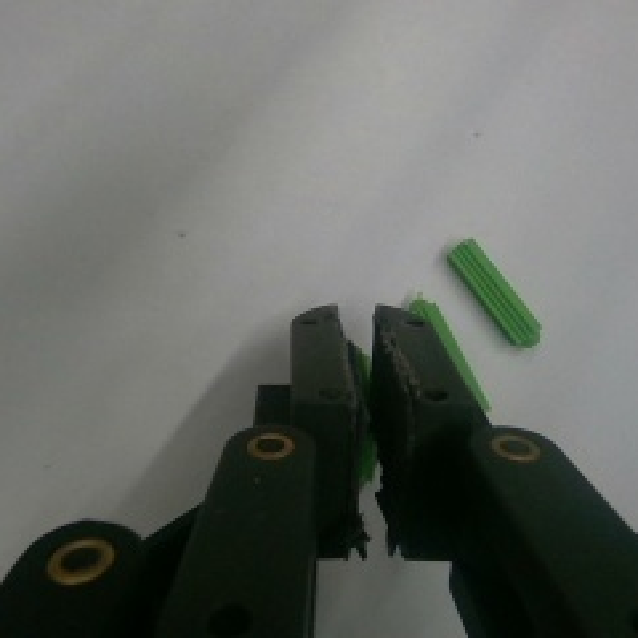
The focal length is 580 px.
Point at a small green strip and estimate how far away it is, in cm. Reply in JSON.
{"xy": [471, 264], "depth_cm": 12.0}
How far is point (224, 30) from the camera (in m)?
0.138
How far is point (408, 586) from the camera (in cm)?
10.2
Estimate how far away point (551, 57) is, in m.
0.144
